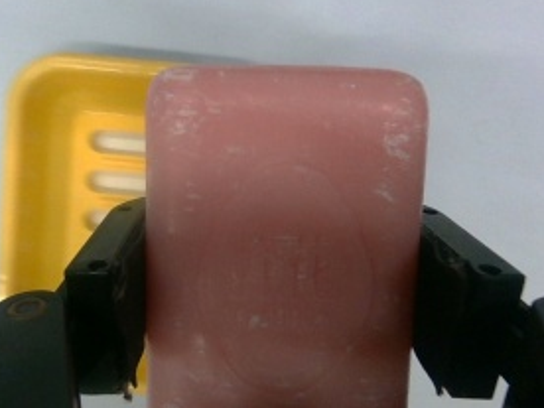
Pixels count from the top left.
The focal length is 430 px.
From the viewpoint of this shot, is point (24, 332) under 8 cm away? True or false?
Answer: True.
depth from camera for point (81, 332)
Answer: Close to 6.9 cm.
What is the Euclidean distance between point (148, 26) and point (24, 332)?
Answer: Close to 16.2 cm.
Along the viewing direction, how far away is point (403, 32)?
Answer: It's roughly 20.3 cm from the lens.
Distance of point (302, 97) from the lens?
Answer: Around 8.0 cm.
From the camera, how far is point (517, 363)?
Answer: Point (517, 363) sits about 7.4 cm away.
